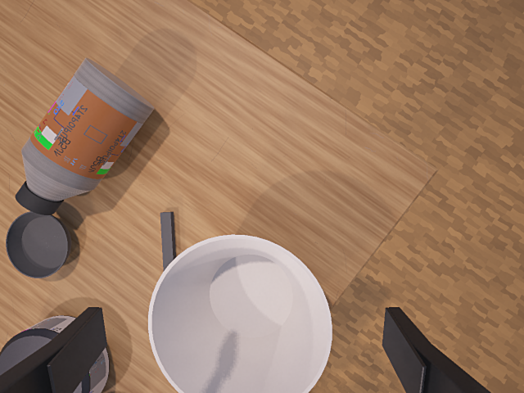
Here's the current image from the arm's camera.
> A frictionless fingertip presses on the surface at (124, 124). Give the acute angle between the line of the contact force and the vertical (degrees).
69
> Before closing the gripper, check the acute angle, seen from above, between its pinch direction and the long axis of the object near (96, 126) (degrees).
51
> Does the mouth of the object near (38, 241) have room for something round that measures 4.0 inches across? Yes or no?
no
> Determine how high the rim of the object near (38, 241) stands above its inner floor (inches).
0.4
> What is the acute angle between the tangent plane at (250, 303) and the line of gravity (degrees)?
90
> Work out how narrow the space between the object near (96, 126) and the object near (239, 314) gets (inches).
3.9
